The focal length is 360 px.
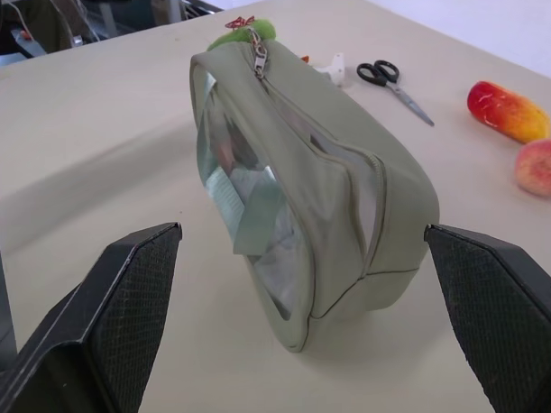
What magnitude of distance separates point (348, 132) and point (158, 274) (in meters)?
0.173

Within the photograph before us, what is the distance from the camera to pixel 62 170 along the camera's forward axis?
43.6 cm

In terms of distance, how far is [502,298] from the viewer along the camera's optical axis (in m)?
0.069

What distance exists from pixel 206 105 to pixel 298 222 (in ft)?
0.485

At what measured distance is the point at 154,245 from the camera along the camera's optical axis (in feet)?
0.266

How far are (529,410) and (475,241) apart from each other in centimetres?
3.3

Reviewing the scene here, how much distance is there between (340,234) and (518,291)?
132mm

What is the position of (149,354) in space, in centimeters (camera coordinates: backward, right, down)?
(-7.4, -2.7, 3.1)

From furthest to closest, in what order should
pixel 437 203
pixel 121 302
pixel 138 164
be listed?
pixel 138 164 → pixel 437 203 → pixel 121 302

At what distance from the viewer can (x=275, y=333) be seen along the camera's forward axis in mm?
282

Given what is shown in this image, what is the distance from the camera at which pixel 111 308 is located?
61mm

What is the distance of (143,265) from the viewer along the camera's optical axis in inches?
2.93

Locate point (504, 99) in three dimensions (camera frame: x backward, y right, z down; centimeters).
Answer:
(-45.8, 29.5, -13.8)

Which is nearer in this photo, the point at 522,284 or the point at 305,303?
the point at 522,284

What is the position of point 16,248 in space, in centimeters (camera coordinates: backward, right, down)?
(-35.7, -26.5, 4.3)

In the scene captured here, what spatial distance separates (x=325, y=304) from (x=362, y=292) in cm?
2.7

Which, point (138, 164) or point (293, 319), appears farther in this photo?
point (138, 164)

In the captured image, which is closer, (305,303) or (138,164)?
(305,303)

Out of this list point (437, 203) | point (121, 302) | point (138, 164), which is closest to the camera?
point (121, 302)

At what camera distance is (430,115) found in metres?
0.514

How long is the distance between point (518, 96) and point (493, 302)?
1.628 feet

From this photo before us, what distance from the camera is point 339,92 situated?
255 mm

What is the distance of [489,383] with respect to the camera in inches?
2.87
